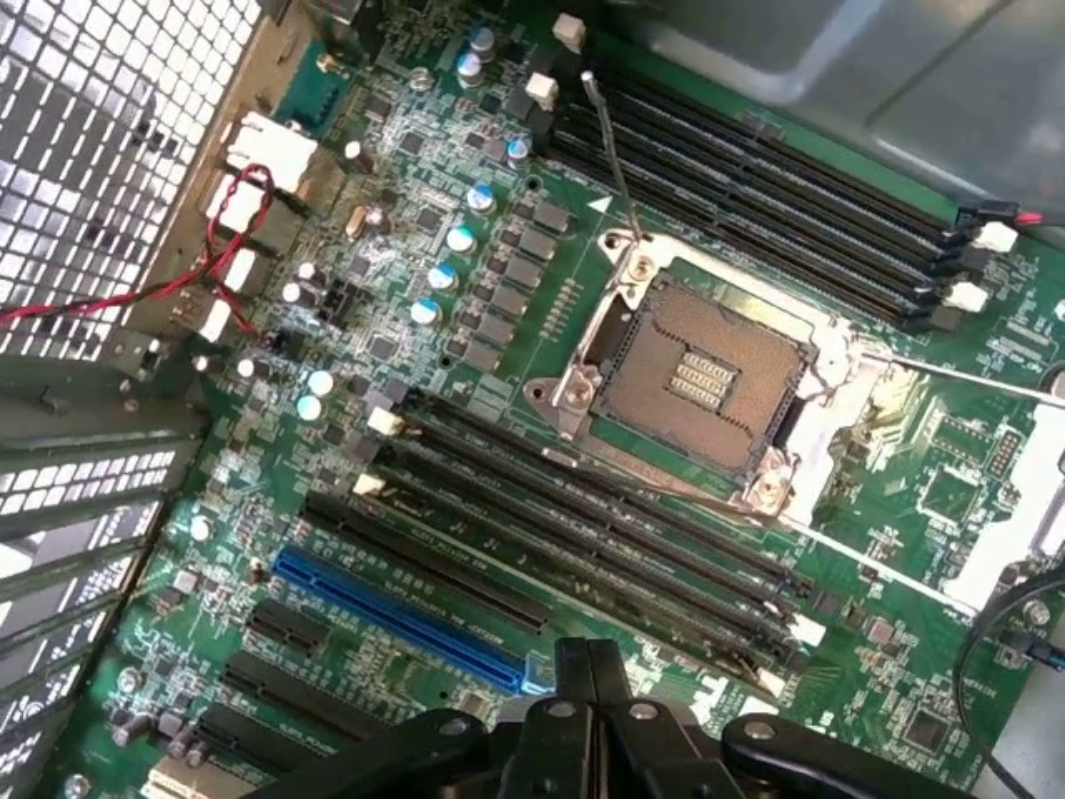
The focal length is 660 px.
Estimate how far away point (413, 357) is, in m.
0.22
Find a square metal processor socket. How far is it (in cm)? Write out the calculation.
Location: (704, 378)
Edges: (624, 342), (783, 418)
Span in the image = √((783 - 624)² + (418 - 342)²) = 176 px
Actual span ≈ 5.9 cm
Depth = focal length · actual span / span in the image = 660 · 5.9 / 176 = 22.1 cm
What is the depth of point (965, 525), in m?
0.22
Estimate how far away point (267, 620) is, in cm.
21.5
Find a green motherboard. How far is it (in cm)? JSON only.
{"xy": [919, 481], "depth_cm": 21.9}
